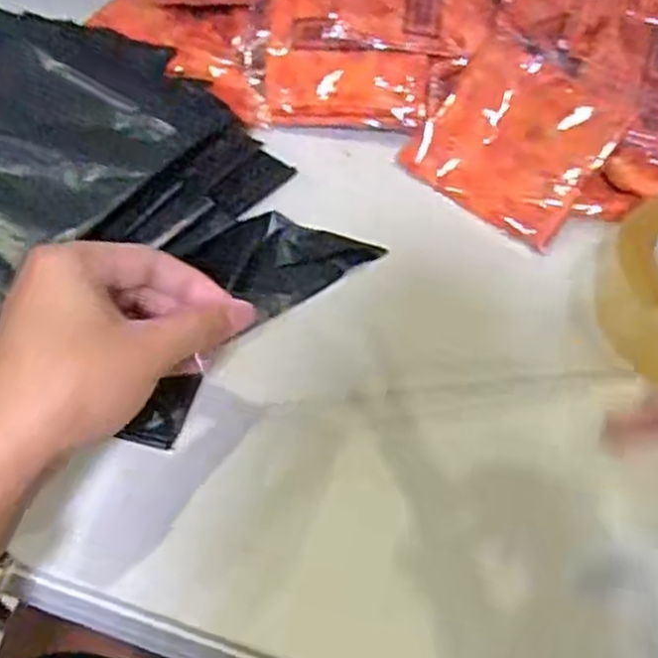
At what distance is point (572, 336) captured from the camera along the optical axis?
454mm

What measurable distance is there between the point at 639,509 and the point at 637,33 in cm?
38.2

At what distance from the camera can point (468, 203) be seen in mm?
529

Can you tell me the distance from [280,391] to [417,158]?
8.56 inches

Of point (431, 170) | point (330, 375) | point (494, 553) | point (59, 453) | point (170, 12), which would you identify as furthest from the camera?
point (170, 12)

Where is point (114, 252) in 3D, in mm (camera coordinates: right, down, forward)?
(-98, -35, 353)

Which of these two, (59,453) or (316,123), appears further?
(316,123)

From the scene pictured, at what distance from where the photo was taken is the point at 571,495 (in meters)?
0.40

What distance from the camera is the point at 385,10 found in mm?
560

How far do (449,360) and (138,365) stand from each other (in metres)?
0.19

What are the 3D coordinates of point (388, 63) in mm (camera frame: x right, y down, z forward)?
(45, -199, 561)

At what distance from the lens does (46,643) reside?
1.896 feet

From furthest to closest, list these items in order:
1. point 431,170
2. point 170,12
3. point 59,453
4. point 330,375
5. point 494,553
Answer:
point 170,12 > point 431,170 > point 330,375 > point 494,553 > point 59,453

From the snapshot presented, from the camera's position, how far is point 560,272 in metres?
0.49

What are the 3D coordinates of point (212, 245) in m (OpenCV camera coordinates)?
(-0.072, -0.052, 0.473)

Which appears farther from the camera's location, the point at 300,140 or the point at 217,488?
the point at 300,140

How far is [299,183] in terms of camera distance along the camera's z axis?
1.779ft

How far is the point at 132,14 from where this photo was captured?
62.5cm

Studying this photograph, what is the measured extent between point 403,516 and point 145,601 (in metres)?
0.13

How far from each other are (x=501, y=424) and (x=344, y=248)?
0.16m

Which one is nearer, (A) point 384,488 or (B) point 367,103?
(A) point 384,488

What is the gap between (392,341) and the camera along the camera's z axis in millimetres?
457

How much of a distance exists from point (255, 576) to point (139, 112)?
279mm
